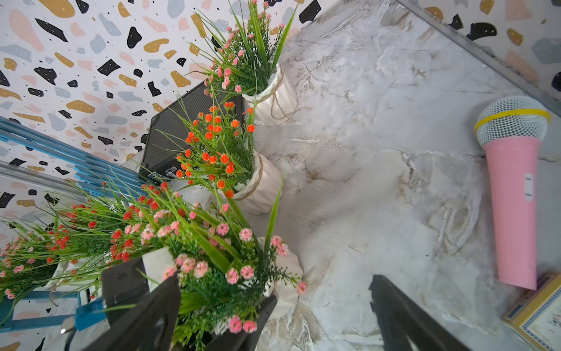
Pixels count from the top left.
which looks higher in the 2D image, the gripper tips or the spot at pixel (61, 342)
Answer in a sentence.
The gripper tips are higher in the 2D image.

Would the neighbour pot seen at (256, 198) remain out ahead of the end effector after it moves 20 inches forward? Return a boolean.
False

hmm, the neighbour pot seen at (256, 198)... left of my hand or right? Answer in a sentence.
Horizontally, the neighbour pot seen at (256, 198) is offset from the gripper to the left.

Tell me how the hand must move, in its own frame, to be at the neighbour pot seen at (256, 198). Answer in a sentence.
Move the gripper 1.3 inches to the left, 3.1 inches down and 7.6 inches forward.

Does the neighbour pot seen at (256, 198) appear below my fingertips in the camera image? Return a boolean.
False.

